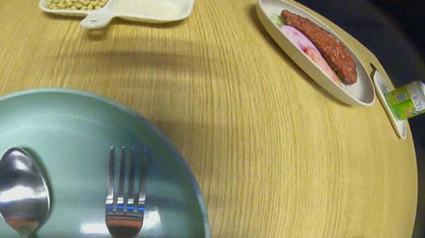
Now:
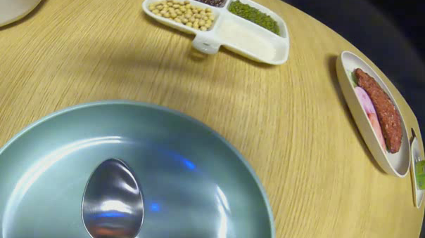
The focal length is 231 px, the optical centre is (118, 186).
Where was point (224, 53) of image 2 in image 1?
[122, 24]
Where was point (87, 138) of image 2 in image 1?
out of view
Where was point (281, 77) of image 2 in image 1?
[191, 31]
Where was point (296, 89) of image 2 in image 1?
[211, 39]
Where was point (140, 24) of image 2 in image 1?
[41, 21]
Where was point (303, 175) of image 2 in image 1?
[237, 121]
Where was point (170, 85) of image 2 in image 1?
[69, 68]
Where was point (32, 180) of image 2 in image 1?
out of view
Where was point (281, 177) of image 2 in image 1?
[208, 128]
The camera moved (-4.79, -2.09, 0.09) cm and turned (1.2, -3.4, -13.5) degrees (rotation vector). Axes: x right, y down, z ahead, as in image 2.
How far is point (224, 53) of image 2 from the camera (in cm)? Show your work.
Match in image 1: (122, 24)
Lens distortion: too large to triangulate
Estimated depth ~ 17.6 cm
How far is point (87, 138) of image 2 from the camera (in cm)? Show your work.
Match in image 1: out of view, so can't triangulate
Estimated depth ~ 15.4 cm
